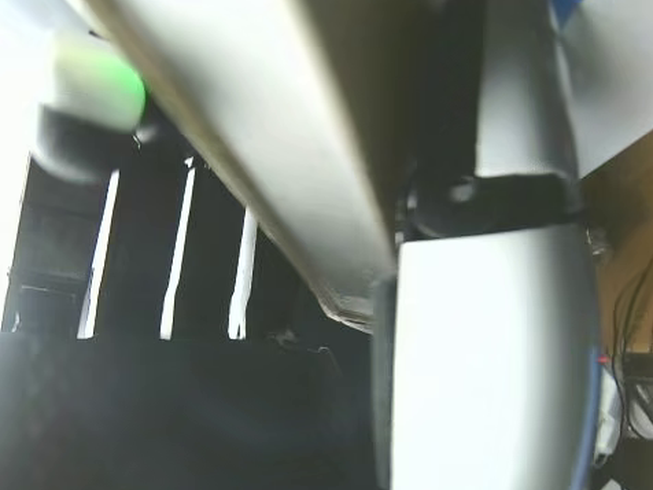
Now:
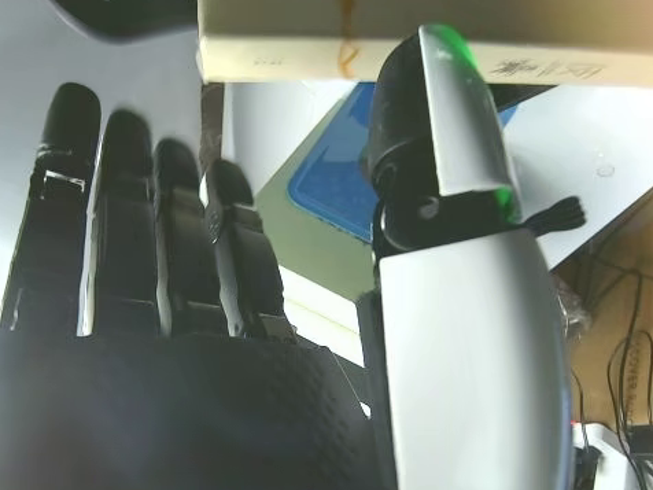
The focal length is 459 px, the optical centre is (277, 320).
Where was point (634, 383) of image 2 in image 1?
[642, 315]
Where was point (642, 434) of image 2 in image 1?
[640, 360]
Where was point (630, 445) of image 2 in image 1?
[624, 371]
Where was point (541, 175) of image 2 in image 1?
[613, 53]
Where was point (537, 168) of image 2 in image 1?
[611, 44]
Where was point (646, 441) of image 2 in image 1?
[642, 366]
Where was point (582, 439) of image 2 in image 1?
hidden
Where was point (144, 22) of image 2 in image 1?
out of view
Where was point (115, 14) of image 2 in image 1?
out of view
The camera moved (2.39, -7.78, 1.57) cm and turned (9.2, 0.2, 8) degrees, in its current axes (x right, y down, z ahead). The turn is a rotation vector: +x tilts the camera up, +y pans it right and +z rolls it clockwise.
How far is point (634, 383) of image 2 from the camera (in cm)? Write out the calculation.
In image 1: (642, 315)
Lens distortion: too large to triangulate
Estimated depth ≈ 74.0 cm
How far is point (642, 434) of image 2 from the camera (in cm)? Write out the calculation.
In image 1: (640, 360)
Lens distortion: too large to triangulate
Estimated depth ≈ 69.6 cm
